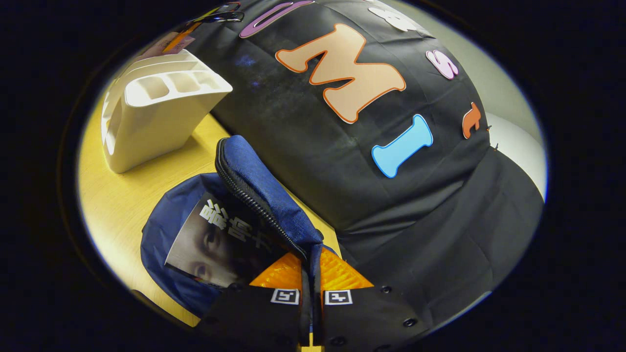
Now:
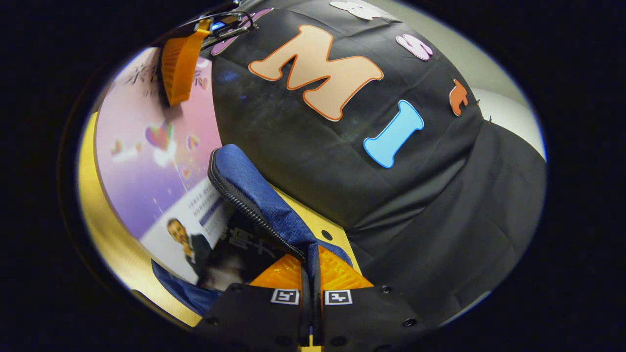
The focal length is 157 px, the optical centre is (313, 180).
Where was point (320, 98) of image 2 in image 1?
[340, 98]
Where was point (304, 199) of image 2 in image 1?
[303, 195]
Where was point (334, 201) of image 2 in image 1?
[331, 202]
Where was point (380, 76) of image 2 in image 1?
[403, 87]
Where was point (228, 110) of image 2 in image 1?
[243, 94]
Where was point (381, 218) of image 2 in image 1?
[372, 225]
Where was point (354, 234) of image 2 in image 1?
[344, 237]
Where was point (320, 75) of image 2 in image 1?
[345, 76]
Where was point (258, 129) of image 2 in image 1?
[271, 118]
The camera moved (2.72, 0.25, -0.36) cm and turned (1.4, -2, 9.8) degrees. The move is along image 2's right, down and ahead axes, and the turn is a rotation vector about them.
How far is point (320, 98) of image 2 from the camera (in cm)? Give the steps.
Match in image 1: (340, 98)
Lens distortion: too large to triangulate
Depth ≈ 45.2 cm
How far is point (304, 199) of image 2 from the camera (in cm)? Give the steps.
Match in image 1: (303, 195)
Lens distortion: small
With the camera's turn undone = (303, 195) rotated by (-1.4, 2, -9.8) degrees = (311, 200)
Disparity in x = 311 − 304 = 7 px, too small to triangulate
Depth ≈ 63.7 cm
